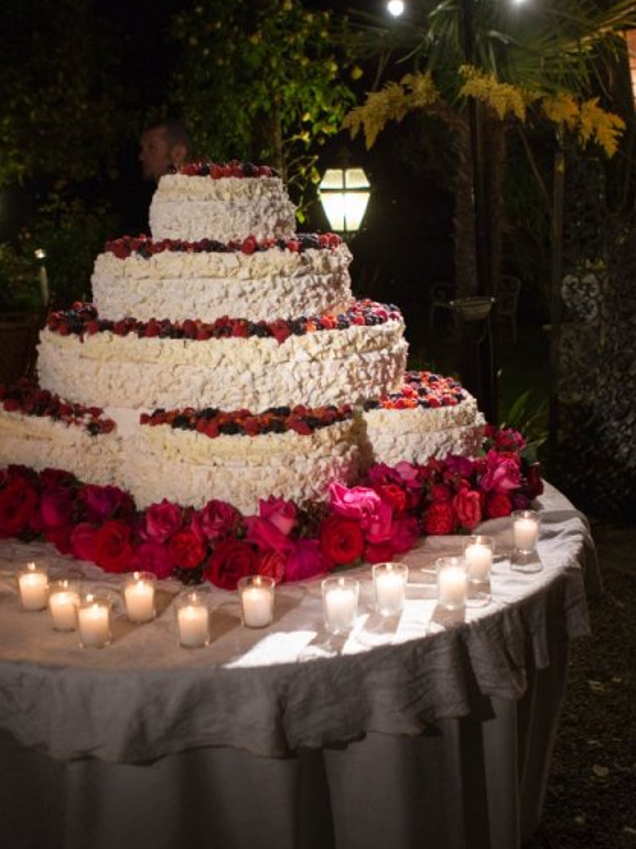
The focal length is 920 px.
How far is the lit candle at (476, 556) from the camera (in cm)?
277.1
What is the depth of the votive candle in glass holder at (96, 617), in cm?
245.9
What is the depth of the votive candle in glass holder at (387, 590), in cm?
261.9
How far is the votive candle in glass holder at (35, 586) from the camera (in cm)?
272.1
